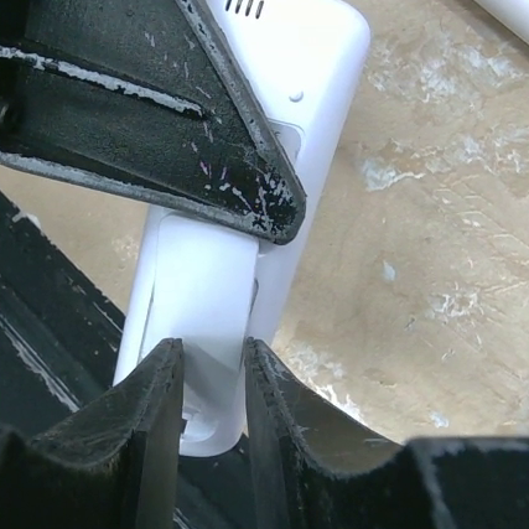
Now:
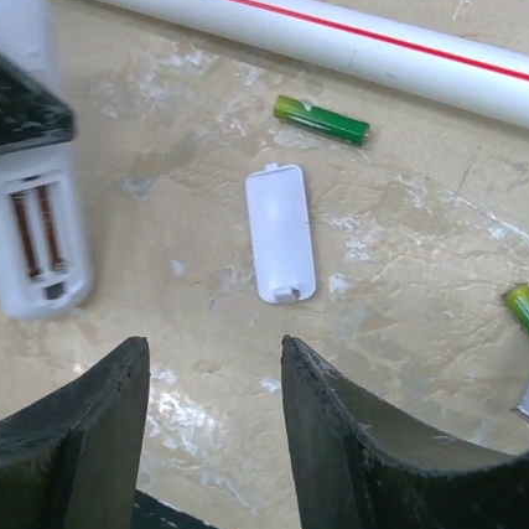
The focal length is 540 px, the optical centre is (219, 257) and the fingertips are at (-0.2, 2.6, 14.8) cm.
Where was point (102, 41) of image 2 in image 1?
[398, 0]
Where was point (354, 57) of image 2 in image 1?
out of view
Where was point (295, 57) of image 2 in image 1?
out of view
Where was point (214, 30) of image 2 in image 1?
out of view
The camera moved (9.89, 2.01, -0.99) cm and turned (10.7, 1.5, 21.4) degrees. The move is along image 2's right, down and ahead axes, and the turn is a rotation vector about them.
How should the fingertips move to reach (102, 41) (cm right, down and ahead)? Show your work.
In image 1: (398, 0)
Lens distortion: small
With the camera's turn undone = (398, 0) rotated by (-10.7, -1.5, -21.4) degrees = (290, 74)
Parallax in x = 290 - 102 = 188 px
Pixels from centre = 290 - 219 = 71 px
Depth = (focal length · move right - pixels from centre · move ahead) / parallax = (540 · 9.89 - 71 · (-0.99)) / 188 = (5340.6 - (-70.29)) / 188 = 5410.89 / 188 = 28.8 cm
Right of the camera = (x - centre x) · depth / focal length = (102 - 219) · 28.8 / 540 = -6.2 cm
Down from the camera = (y - centre y) · depth / focal length = (41 - 257) · 28.8 / 540 = -11.5 cm
Offset = (right, down, depth) - fingertips = (-6.2, -11.5, 28.8) - (-0.2, 2.6, 14.8) = (-6.0, -14.1, 14.0) cm
Would closing now pinch that exact spot? no
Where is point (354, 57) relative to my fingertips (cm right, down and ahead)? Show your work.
In image 1: out of view, so can't triangulate
Depth by eye ≈ 21.9 cm
Right of the camera = (x - centre x) · depth / focal length = (354 - 219) · 21.9 / 540 = 5.5 cm
Down from the camera = (y - centre y) · depth / focal length = (57 - 257) · 21.9 / 540 = -8.1 cm
Offset = (right, down, depth) - fingertips = (5.5, -8.1, 21.9) - (-0.2, 2.6, 14.8) = (5.7, -10.7, 7.1) cm
Would closing now pinch that exact spot? no
